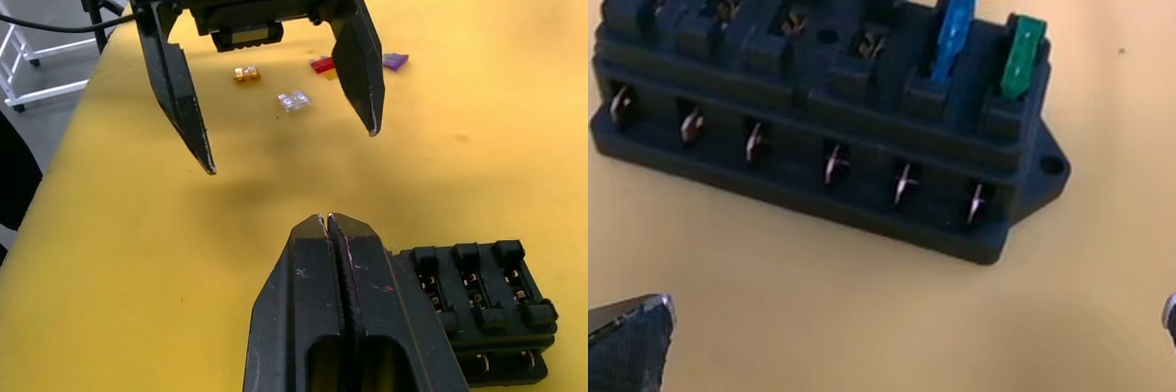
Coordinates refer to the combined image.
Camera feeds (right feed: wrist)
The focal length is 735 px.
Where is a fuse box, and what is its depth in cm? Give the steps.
Position in the image: (827, 121)
Endpoints: (602, 15), (1060, 148)
Apparent span = sqrt((1060 - 602)^2 + (148 - 15)^2) = 477 px
True span ≈ 10.2 cm
Depth = focal length * true span / apparent span = 735 * 10.2 / 477 = 15.7 cm
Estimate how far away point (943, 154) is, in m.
0.145
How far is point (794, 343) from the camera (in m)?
0.143
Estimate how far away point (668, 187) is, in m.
0.165
